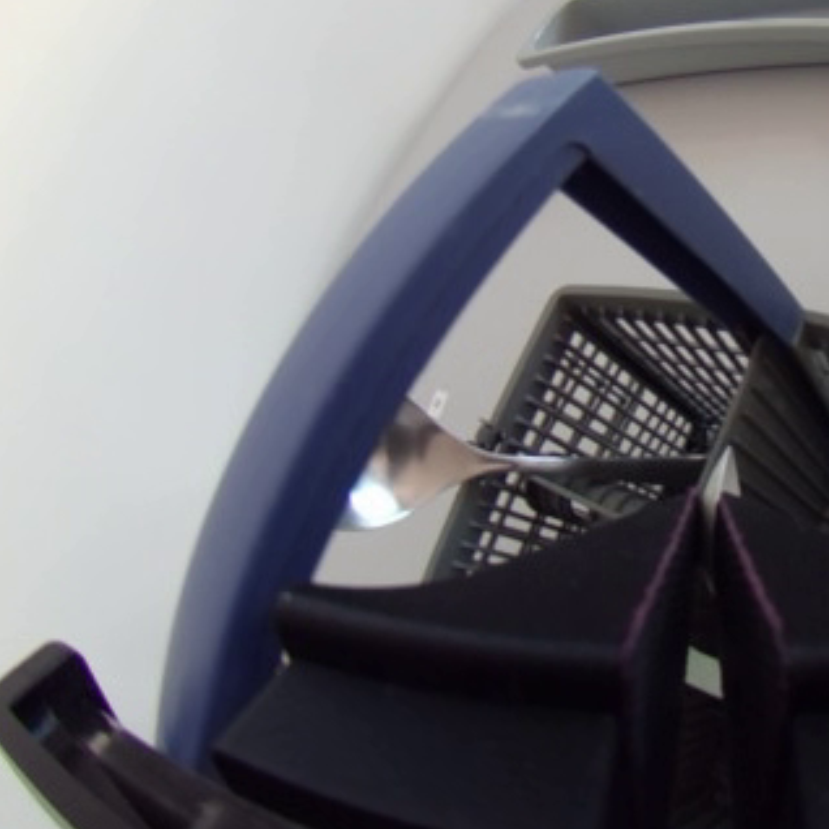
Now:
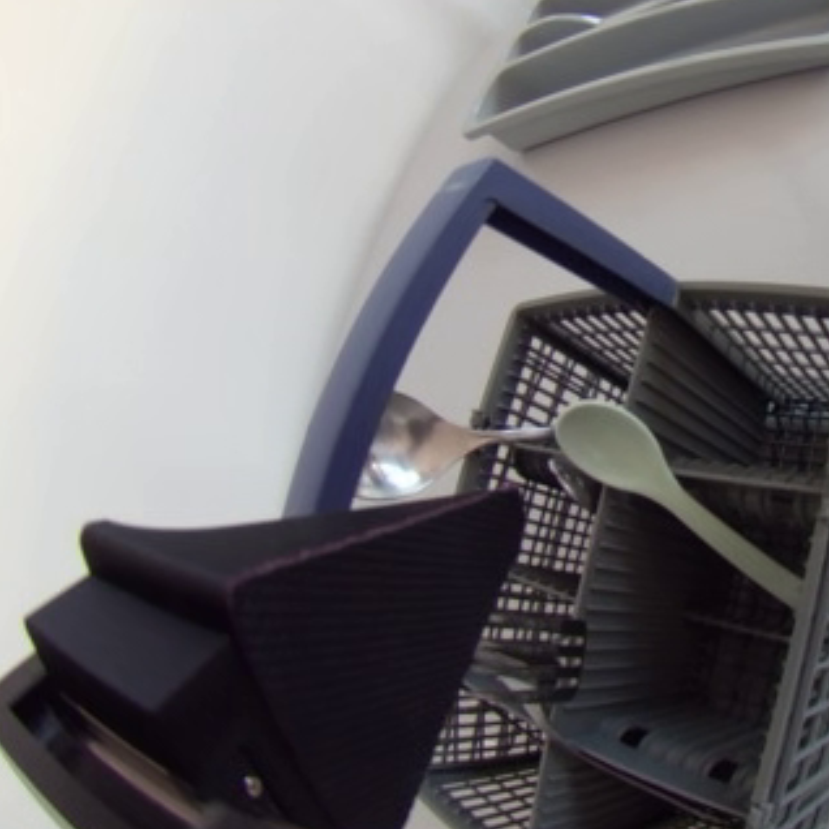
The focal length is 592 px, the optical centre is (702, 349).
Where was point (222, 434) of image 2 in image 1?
[200, 349]
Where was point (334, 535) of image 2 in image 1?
on the gripper
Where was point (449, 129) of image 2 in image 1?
[501, 55]
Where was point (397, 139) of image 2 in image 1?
[443, 57]
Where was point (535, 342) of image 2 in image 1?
[576, 339]
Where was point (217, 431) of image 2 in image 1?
[195, 345]
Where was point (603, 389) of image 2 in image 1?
[649, 406]
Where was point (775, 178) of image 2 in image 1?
out of view
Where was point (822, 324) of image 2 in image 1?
out of view
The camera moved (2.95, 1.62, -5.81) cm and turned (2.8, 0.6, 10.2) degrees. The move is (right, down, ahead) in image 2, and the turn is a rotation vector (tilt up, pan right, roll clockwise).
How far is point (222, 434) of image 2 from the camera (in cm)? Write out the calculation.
In image 1: (200, 349)
Lens distortion: too large to triangulate
Estimated depth ≈ 46.2 cm
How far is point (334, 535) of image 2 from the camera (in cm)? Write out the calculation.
In image 1: it moves with the camera, so can't triangulate
Estimated depth ≈ 5.6 cm
